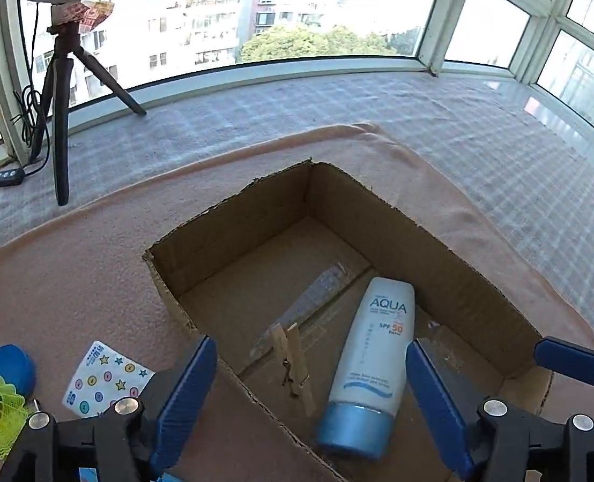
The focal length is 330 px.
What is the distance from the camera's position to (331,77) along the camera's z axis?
1.938 feet

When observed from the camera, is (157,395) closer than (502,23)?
Yes

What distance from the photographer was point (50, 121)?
370 mm

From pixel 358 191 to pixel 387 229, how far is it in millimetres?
40

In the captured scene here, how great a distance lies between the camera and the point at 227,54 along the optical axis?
497 millimetres

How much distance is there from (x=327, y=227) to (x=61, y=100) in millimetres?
318

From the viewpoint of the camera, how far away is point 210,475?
168mm

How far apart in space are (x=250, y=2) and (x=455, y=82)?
598 mm

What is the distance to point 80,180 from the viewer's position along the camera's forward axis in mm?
327

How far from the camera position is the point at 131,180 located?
33.3 cm

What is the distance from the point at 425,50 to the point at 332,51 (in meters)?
0.296

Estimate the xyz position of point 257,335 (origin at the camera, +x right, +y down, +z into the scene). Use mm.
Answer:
(-29, 69, 234)

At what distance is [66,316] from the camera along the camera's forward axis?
220 mm

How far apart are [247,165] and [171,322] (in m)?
0.200

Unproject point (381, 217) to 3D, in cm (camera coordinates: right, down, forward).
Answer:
(6.9, -1.9, 26.3)

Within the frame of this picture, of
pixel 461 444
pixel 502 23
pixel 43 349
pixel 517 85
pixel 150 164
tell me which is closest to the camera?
pixel 461 444

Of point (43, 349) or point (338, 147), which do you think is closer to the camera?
point (43, 349)

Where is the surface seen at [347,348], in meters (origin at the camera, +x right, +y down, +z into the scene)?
(0.035, 0.074, 0.217)

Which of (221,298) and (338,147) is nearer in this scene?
(221,298)

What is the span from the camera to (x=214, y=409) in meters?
0.198

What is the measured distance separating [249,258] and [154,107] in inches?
12.92

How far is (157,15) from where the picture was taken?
14.94 inches

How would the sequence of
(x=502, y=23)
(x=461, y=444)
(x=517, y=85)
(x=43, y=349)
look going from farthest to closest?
(x=517, y=85) → (x=502, y=23) → (x=43, y=349) → (x=461, y=444)
